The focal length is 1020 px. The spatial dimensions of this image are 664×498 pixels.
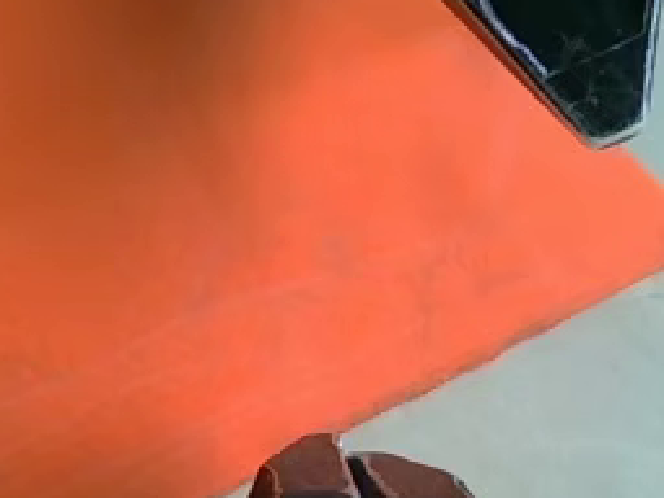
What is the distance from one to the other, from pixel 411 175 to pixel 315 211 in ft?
0.052

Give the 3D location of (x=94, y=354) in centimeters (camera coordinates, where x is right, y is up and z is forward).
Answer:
(-2.7, -1.2, 11.2)

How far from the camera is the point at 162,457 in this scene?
4.36 inches

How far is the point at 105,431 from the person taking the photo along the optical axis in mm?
109

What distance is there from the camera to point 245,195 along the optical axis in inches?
4.89

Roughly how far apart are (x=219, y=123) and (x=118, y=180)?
14mm

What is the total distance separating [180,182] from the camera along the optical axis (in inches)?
4.76

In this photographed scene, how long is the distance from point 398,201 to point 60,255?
0.045m

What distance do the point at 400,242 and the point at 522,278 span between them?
18 millimetres

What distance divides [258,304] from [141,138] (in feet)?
0.078

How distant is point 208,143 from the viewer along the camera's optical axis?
0.404 ft

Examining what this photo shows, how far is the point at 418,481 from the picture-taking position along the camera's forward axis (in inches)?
3.23

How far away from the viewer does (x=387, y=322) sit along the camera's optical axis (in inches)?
5.04

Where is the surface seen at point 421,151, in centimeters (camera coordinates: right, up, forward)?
(1.2, 1.3, 13.9)

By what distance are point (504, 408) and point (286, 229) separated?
0.035m

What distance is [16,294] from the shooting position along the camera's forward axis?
0.110 m

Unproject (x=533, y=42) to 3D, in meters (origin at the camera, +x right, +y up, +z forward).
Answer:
(0.018, 0.019, 0.096)

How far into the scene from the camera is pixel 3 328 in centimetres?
10.8
